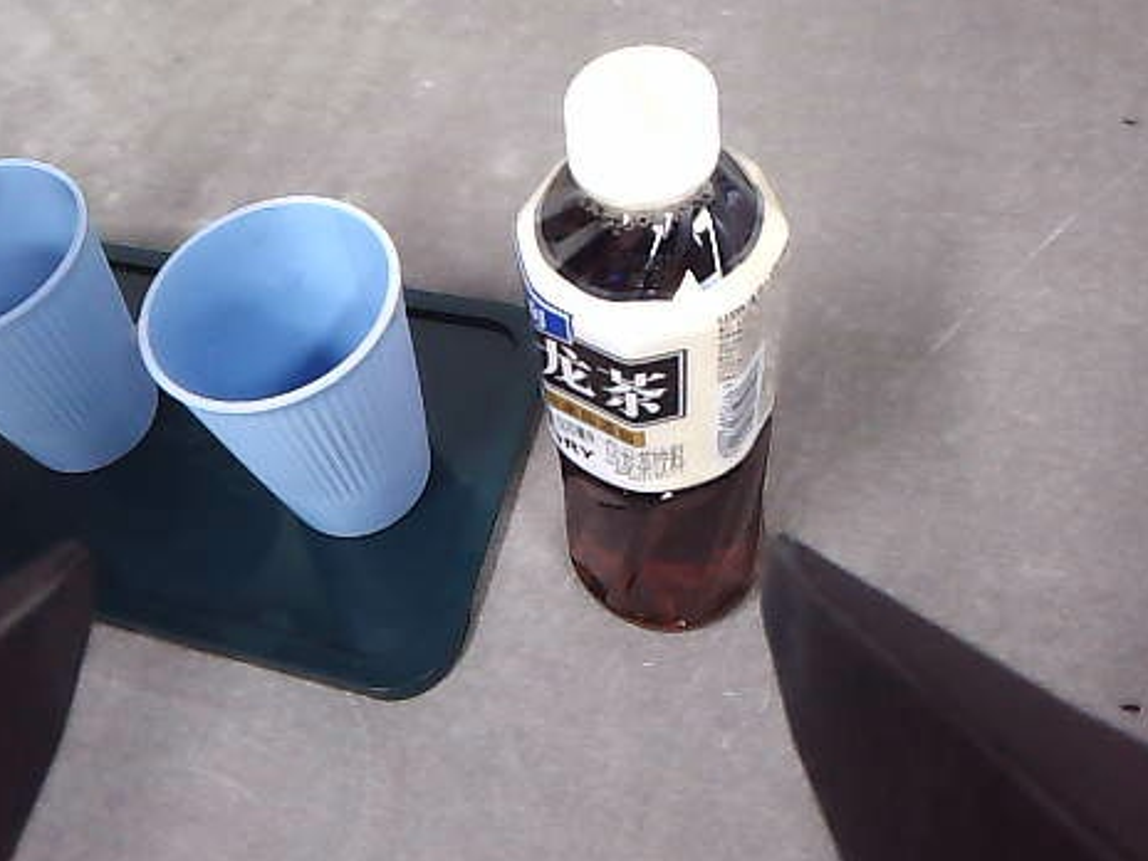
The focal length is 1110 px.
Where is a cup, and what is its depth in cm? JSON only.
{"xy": [270, 325], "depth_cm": 39.5}
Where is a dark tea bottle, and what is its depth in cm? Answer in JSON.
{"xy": [649, 238], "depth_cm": 23.3}
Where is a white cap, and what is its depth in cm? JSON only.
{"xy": [644, 102], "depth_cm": 22.3}
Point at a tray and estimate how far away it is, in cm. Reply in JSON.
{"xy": [211, 565], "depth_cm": 40.9}
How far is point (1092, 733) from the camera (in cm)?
8.1
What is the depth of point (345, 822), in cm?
34.9
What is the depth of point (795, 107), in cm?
49.2
